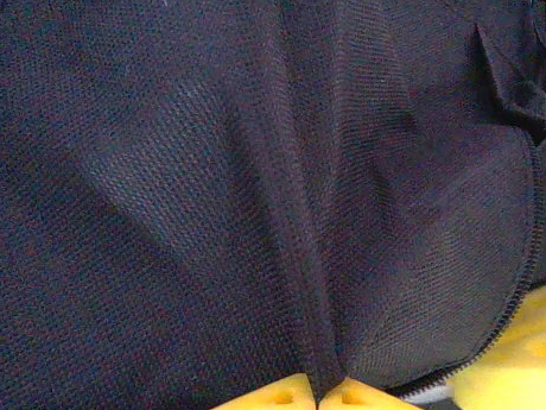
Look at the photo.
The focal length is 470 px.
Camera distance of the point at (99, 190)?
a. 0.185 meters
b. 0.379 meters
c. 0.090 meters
c.
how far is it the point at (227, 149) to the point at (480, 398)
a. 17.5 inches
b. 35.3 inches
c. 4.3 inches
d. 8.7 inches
c.
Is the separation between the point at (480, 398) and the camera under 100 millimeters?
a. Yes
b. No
b.
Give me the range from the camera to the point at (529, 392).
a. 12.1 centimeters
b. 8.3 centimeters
a.
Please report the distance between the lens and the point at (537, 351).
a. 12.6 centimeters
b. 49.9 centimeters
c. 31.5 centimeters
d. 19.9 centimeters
a.
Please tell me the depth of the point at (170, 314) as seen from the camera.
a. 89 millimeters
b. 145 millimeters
a.
